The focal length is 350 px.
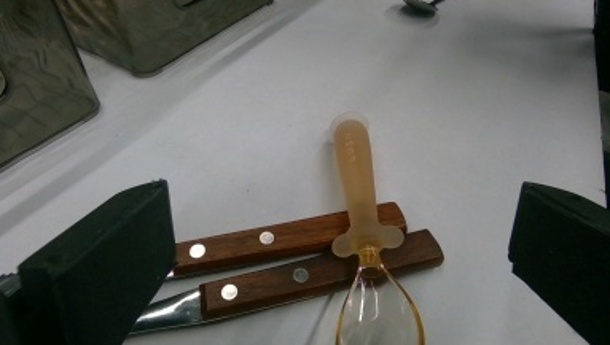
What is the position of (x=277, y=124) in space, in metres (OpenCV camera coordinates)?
(-0.015, -0.027, 0.200)

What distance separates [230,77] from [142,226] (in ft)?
0.557

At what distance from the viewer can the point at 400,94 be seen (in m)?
0.229

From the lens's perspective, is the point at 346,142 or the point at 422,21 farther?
the point at 422,21

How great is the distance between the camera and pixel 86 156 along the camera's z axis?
0.173 meters

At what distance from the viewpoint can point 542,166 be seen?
0.645ft

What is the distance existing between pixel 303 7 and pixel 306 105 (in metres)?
0.134

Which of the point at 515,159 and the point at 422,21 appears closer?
the point at 515,159

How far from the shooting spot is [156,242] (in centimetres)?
7.8

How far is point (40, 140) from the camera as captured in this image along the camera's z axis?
17.1cm

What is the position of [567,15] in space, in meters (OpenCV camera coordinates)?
(0.265, -0.159, 0.341)

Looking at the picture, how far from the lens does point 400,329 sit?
0.131 m

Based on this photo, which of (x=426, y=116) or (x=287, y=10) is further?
(x=287, y=10)

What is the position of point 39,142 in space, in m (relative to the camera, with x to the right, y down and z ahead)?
(-0.131, -0.015, 0.170)

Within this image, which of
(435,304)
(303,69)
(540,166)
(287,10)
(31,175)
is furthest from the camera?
(287,10)

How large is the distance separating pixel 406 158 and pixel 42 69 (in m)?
0.183

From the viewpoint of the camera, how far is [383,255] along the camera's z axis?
0.458ft

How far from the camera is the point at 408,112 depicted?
218 millimetres

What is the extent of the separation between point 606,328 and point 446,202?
0.380 ft

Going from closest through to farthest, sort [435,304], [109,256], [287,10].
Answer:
[109,256]
[435,304]
[287,10]

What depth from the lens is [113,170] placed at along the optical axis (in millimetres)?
168

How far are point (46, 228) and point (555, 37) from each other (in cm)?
40.0

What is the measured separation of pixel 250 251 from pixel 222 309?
0.077 feet
